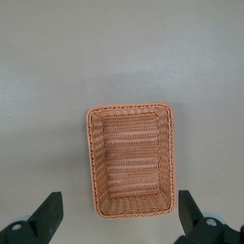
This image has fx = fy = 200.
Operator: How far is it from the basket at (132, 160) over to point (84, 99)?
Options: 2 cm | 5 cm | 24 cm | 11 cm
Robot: 24 cm
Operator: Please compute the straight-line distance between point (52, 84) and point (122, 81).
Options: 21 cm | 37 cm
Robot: 21 cm
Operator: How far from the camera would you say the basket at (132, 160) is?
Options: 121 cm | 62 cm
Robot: 62 cm
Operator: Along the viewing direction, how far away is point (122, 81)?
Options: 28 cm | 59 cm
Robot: 59 cm
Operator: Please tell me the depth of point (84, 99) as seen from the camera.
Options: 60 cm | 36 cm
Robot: 60 cm
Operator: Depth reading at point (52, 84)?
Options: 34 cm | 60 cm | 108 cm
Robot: 60 cm
